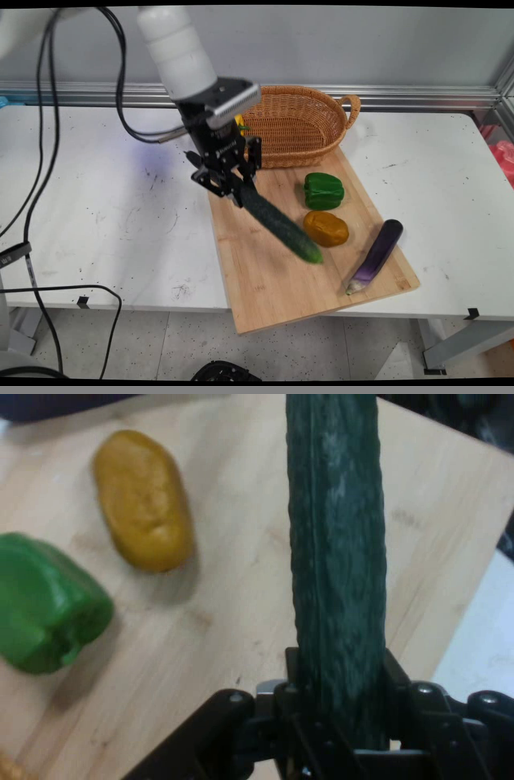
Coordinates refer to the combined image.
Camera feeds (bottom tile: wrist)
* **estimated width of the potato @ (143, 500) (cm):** 5
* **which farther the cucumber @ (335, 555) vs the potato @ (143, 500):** potato
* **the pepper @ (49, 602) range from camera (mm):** 281
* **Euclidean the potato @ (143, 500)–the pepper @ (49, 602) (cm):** 8
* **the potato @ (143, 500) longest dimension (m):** 0.09
